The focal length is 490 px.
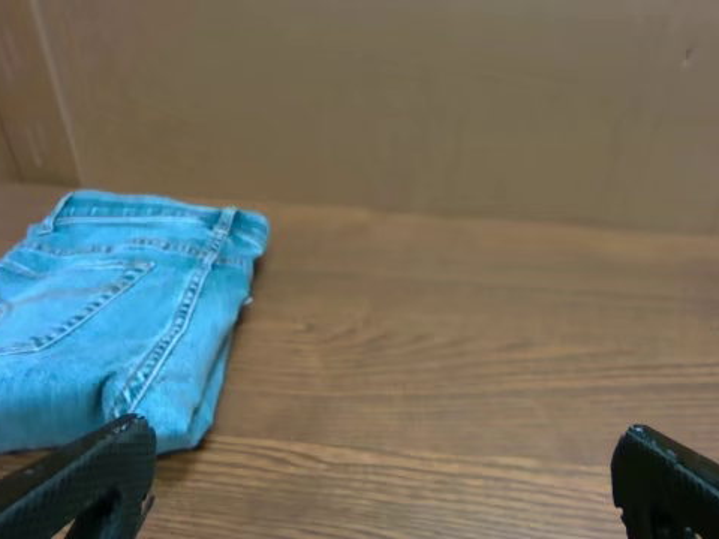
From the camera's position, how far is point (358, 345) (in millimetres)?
386

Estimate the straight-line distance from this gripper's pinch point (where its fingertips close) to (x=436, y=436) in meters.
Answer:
0.227

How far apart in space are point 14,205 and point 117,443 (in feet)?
2.146

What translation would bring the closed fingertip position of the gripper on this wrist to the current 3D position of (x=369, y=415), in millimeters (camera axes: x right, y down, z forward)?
(2, 62, 226)

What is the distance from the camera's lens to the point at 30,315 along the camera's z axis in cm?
33.2

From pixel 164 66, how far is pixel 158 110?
0.172 feet

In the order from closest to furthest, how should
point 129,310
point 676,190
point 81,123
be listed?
point 129,310 < point 676,190 < point 81,123

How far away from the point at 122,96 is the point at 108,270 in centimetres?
31.0

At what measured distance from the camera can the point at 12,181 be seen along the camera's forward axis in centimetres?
67.6

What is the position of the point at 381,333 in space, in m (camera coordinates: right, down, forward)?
(0.018, 0.052, 0.400)

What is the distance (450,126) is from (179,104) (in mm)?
325

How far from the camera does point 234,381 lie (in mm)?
349

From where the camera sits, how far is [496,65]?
20.82 inches

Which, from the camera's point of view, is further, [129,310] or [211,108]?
[211,108]

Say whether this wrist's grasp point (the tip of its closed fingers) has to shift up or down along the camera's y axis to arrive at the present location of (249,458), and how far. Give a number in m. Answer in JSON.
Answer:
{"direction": "down", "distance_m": 0.078}

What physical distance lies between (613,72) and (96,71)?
23.34 inches

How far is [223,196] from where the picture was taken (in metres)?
0.646

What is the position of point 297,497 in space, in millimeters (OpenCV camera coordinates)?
(-34, 126, 268)

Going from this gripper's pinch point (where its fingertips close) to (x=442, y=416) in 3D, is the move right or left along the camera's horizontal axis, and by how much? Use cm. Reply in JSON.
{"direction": "right", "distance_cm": 5.1}

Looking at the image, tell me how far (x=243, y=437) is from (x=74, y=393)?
3.85 inches

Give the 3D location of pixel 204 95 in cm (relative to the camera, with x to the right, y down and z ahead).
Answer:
(-18.2, -20.6, 58.6)

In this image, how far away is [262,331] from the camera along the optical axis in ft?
1.312

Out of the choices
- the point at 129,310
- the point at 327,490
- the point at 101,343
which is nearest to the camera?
the point at 327,490

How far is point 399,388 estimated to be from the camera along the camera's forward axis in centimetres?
34.4

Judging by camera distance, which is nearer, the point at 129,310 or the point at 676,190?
the point at 129,310

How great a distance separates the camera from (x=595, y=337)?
397 millimetres
